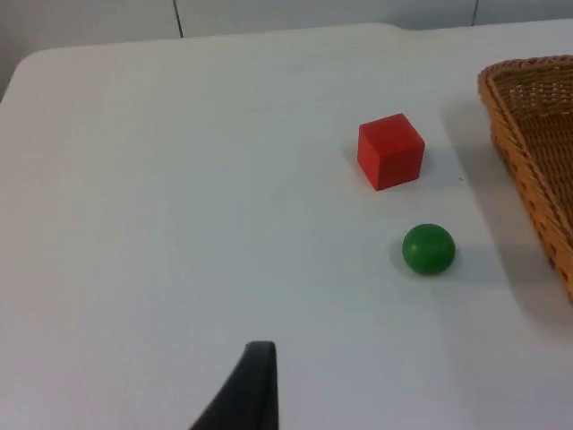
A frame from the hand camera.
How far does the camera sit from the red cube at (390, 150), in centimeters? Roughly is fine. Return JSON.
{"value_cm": 51}
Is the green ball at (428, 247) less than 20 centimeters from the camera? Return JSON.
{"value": false}
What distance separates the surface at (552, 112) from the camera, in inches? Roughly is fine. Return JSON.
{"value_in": 23}
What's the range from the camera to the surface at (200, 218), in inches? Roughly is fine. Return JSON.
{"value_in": 21}
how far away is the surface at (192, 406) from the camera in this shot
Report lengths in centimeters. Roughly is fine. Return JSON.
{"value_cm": 9}
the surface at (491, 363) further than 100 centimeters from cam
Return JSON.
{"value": false}
